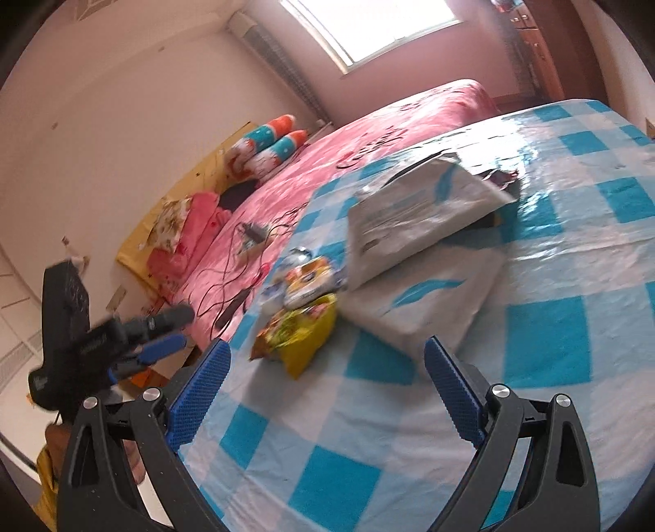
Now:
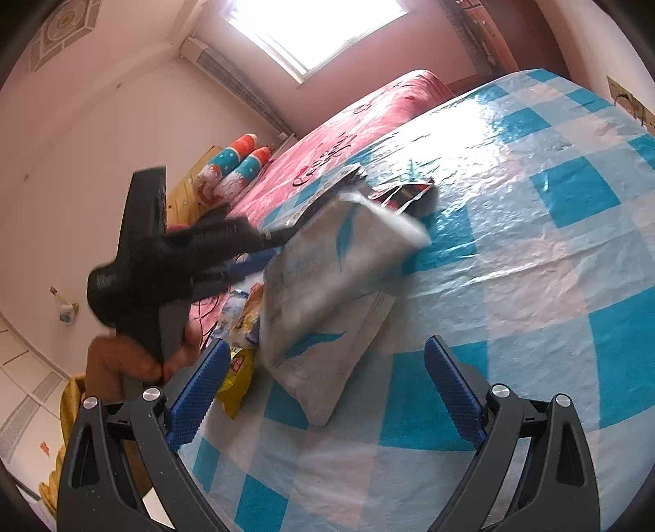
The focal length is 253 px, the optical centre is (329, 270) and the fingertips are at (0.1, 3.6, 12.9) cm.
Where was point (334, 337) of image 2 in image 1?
[455, 284]
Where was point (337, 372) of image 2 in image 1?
[457, 319]
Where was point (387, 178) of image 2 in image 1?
[471, 164]
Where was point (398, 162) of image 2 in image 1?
[477, 153]
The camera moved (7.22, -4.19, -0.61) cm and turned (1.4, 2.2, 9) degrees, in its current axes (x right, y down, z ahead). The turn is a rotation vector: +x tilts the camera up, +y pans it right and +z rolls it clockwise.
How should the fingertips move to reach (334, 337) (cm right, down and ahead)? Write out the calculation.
In image 1: (455, 284)
Lens distortion: too large to triangulate
Depth by eye ≈ 15.5 cm
Right of the camera = (x − centre x) × depth ÷ focal length = (334 − 329) × 15.5 ÷ 253 = 0.3 cm
Down from the camera = (y − centre y) × depth ÷ focal length = (337 − 270) × 15.5 ÷ 253 = 4.1 cm
Offset = (right, down, depth) − fingertips = (0.3, 4.1, 15.5) − (0.1, 3.6, 12.9) = (0.2, 0.5, 2.6) cm
If I closed now, would that point be between the fingertips? no
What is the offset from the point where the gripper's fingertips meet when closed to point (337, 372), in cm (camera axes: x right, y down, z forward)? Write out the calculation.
In image 1: (457, 319)
Lens distortion: too large to triangulate
Depth by eye ≈ 14.6 cm
Right of the camera ≈ 0.5 cm
Down from the camera ≈ 6.2 cm
Offset = (right, down, depth) − fingertips = (0.5, 6.2, 14.6) − (0.1, 3.6, 12.9) = (0.4, 2.6, 1.7) cm
If I closed now, would that point be between the fingertips? no
